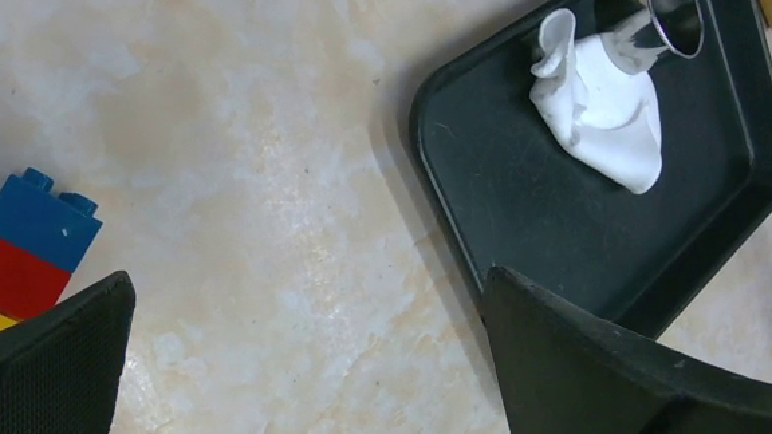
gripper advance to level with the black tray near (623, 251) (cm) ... 16
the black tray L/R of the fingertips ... right
